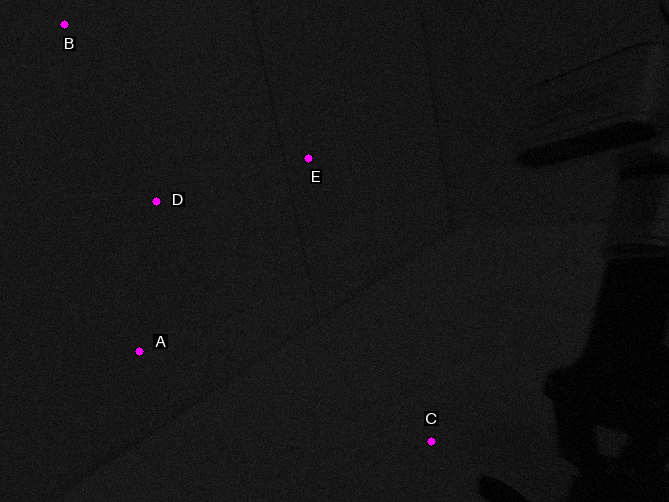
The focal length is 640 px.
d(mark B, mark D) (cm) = 17
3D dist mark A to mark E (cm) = 32
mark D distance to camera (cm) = 60
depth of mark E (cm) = 77
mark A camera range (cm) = 59
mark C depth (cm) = 50
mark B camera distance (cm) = 53
